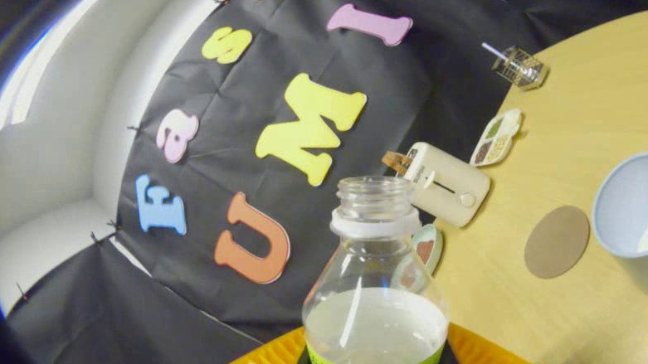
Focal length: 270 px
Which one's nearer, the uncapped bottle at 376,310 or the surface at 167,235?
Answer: uncapped bottle at 376,310
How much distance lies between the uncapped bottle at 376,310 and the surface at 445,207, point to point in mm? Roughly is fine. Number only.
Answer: 423
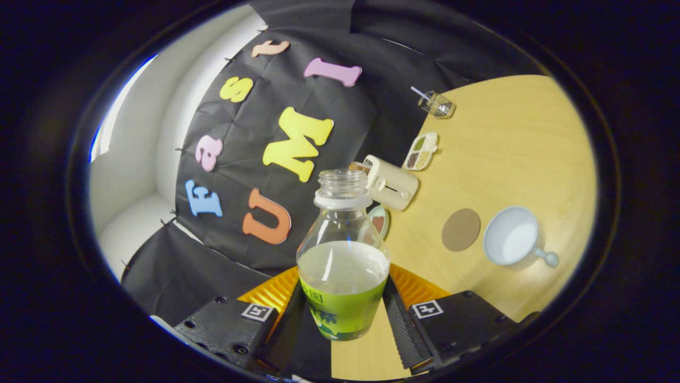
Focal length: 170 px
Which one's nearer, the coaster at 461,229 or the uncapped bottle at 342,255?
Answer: uncapped bottle
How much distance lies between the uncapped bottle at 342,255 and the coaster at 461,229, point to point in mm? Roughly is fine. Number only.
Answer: 311
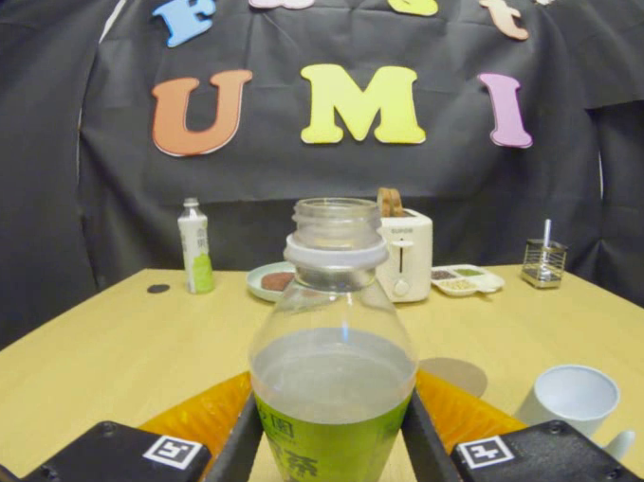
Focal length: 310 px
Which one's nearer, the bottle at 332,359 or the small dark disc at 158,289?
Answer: bottle
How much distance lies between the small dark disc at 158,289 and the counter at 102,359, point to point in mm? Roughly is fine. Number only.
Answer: 316
